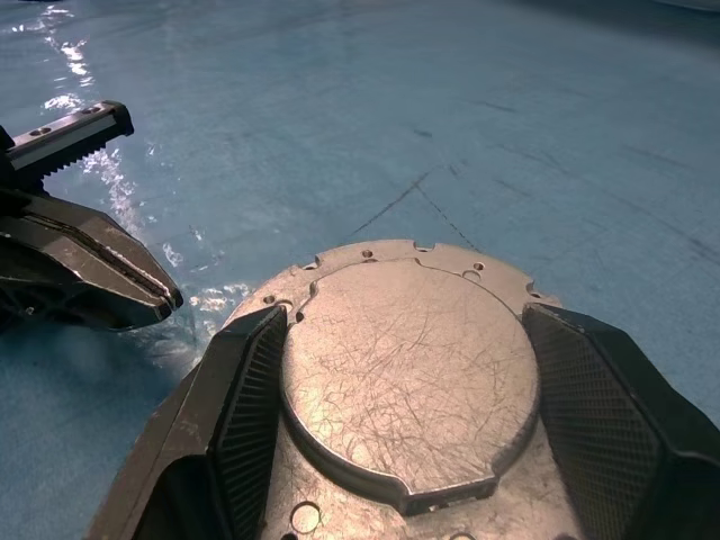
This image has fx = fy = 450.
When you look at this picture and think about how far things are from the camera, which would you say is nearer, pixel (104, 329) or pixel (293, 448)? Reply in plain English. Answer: Going with pixel (293, 448).
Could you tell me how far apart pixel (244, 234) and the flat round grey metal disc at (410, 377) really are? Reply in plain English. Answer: Somewhere around 5.5 inches.
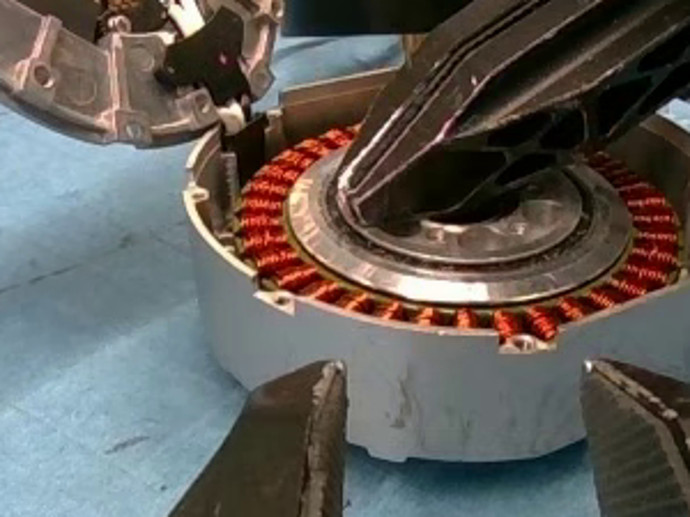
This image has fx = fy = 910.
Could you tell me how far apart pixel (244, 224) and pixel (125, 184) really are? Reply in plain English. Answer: Somewhere around 2.9 inches.
